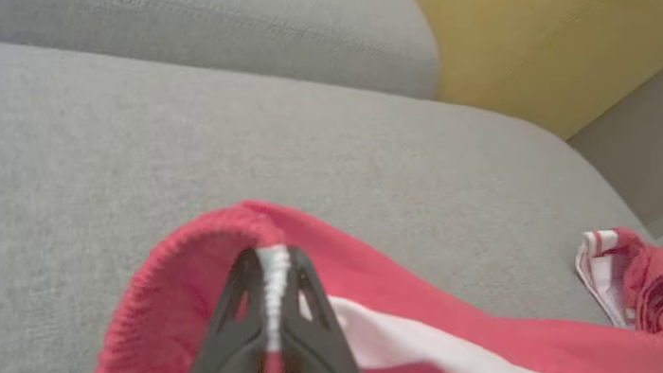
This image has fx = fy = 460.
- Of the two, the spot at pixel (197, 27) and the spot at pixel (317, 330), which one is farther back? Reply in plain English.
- Probably the spot at pixel (197, 27).
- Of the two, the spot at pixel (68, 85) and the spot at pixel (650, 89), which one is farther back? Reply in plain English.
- Probably the spot at pixel (650, 89).
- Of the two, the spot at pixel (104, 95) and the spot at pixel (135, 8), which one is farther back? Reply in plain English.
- Probably the spot at pixel (135, 8).
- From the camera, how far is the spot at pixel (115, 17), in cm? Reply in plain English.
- Around 33.8 centimetres.
